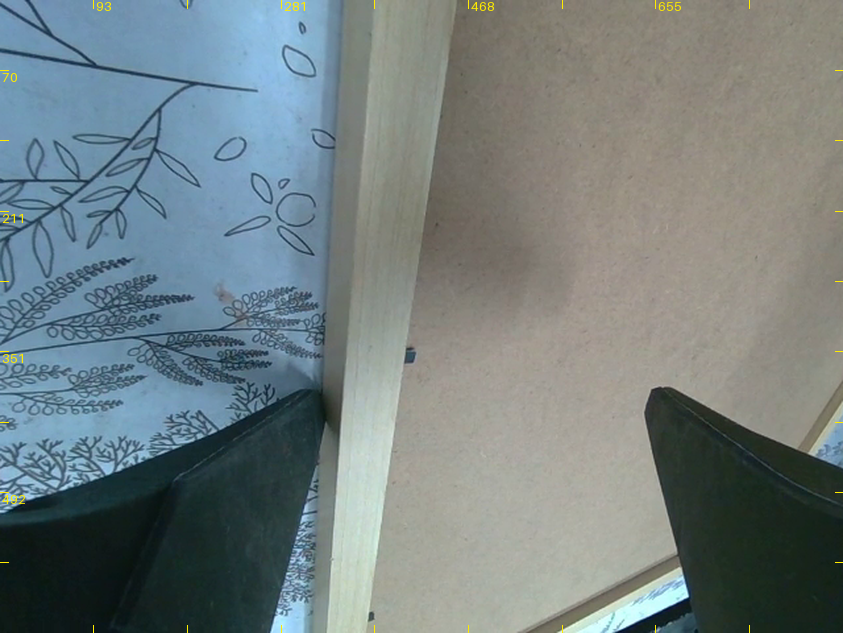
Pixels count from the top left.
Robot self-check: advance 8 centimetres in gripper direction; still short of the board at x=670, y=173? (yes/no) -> No.
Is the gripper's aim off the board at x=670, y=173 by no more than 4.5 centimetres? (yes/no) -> No.
